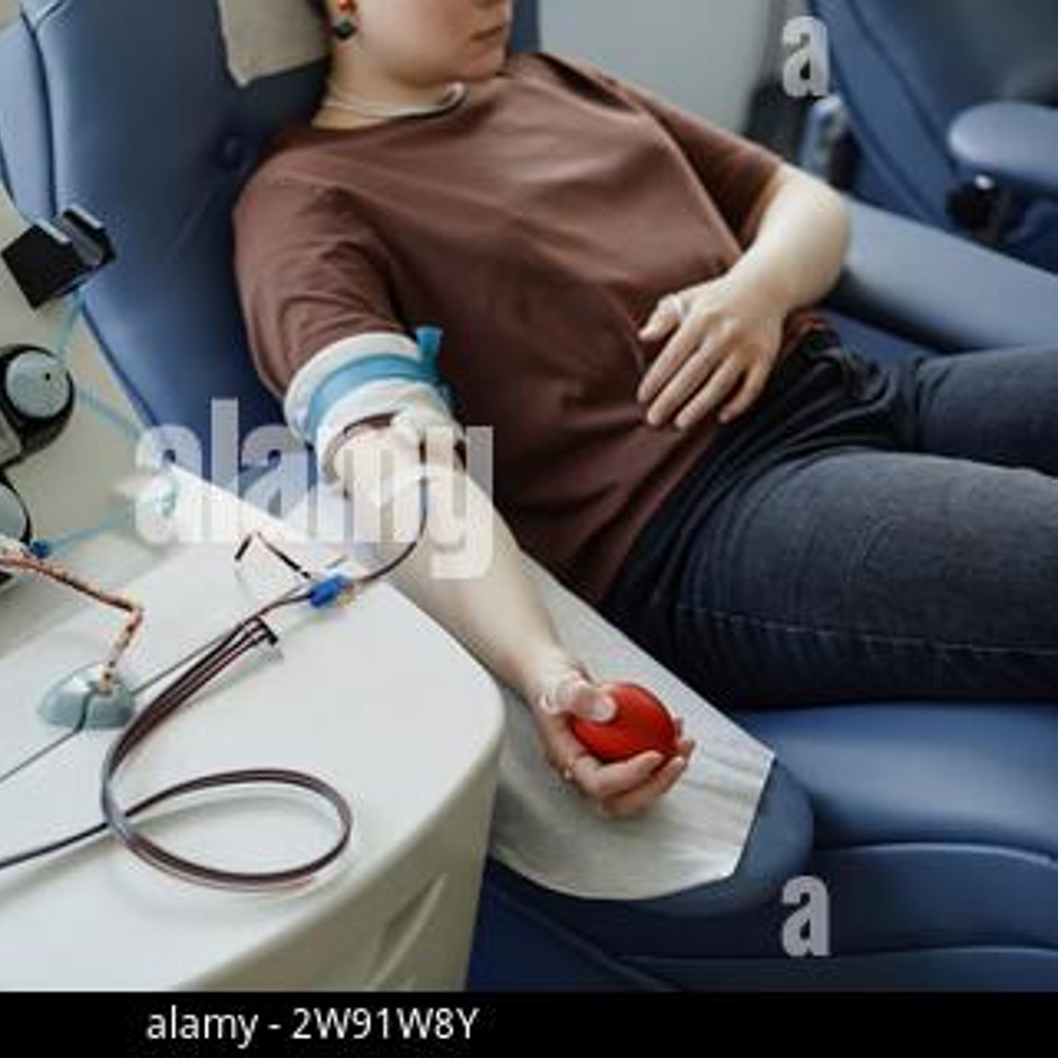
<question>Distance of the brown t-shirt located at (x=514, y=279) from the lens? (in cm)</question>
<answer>188 cm.</answer>
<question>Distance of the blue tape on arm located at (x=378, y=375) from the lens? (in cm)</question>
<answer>175 cm.</answer>
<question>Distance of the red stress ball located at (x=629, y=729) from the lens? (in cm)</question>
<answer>158 cm.</answer>
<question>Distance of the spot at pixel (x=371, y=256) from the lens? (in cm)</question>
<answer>186 cm.</answer>
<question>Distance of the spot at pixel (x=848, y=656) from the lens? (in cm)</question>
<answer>176 cm.</answer>
